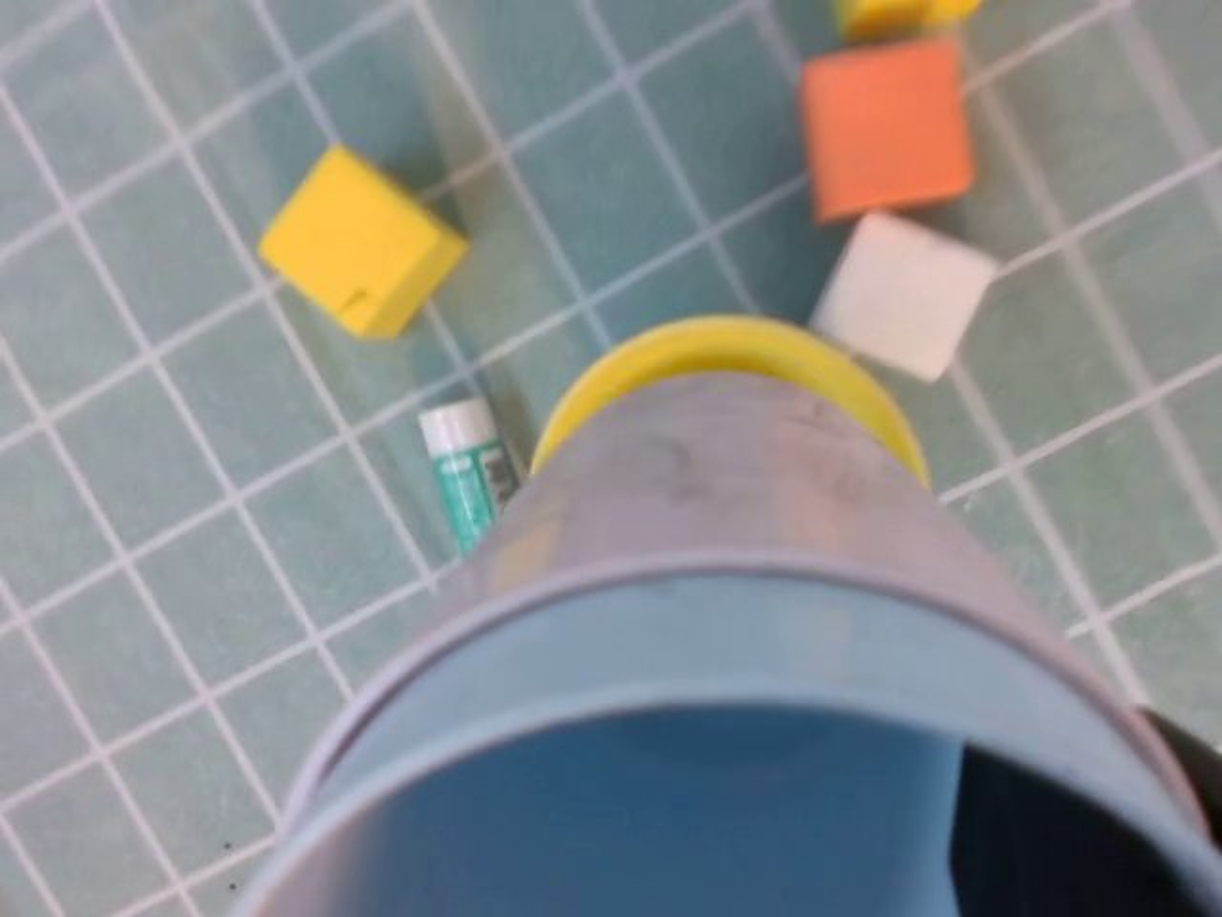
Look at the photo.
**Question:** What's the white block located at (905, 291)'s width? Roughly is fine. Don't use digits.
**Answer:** Thirty-four millimetres.

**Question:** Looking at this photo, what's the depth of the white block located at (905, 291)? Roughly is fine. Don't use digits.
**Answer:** Two hundred eighty-three millimetres.

